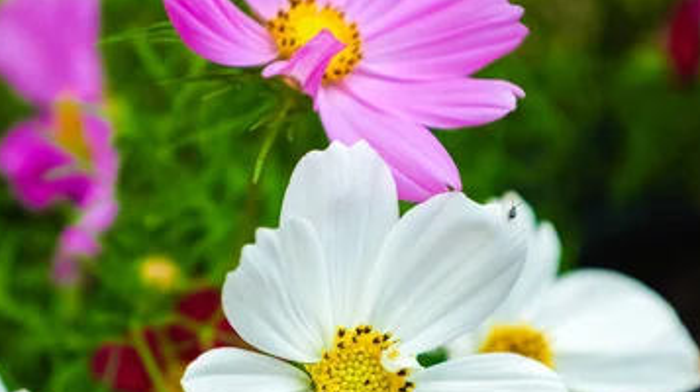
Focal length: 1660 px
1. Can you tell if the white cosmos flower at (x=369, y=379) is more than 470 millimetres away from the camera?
Nope.
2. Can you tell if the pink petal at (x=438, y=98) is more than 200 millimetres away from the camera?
Yep.
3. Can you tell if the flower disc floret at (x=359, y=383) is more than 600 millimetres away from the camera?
Nope.
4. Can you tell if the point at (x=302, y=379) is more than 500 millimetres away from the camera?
Nope.
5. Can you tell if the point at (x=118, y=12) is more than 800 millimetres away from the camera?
Nope.
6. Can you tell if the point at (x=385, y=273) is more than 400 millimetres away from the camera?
Nope.
